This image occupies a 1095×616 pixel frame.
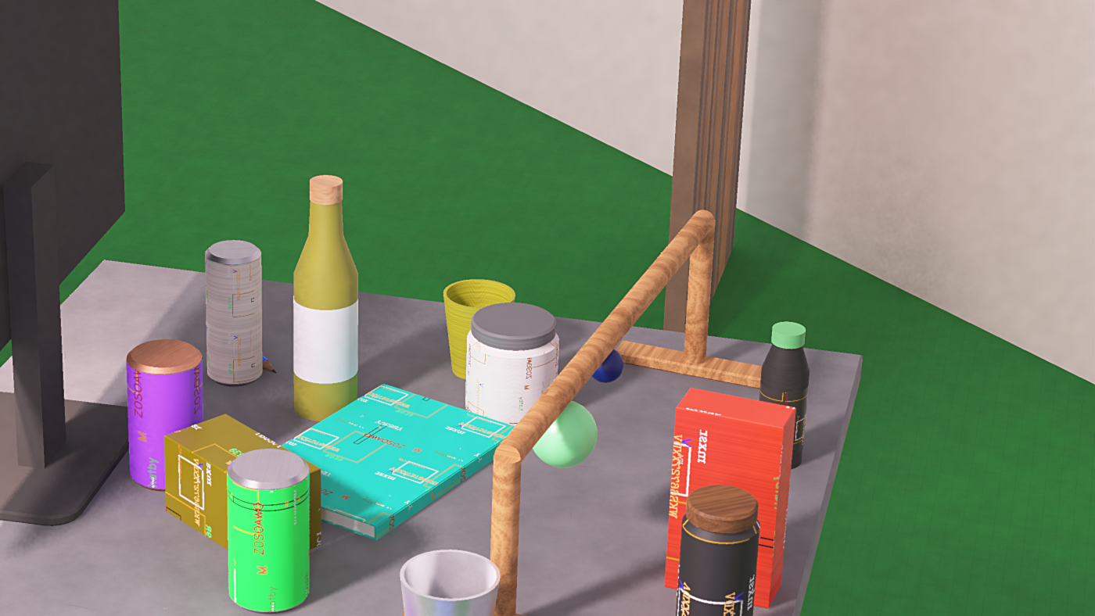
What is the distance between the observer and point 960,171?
185.42 inches

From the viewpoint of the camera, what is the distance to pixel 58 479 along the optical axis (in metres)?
2.312

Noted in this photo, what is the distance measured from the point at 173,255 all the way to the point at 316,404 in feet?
8.308

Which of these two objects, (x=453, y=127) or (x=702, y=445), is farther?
(x=453, y=127)

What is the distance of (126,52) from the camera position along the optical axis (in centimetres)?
596.3

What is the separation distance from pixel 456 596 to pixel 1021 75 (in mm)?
2716

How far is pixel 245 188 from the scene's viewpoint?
5240 mm

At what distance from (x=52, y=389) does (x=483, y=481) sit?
0.394 metres

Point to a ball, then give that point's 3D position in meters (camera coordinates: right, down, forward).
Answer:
(569, 438), at (0.018, 0.108, 2.162)

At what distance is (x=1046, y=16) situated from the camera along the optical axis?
175.58 inches

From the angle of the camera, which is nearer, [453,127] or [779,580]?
[779,580]

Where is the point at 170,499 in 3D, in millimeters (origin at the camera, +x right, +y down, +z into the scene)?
(-328, 166, 2274)

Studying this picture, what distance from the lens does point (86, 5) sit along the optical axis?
2.381 m

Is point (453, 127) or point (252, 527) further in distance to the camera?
point (453, 127)

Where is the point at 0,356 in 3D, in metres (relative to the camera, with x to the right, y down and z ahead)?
(-0.942, 0.084, 4.500)

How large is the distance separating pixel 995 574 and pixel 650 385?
5.071ft

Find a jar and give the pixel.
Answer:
(718, 553)

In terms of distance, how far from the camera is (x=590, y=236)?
16.675 feet

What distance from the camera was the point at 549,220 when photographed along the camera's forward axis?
5.151 m
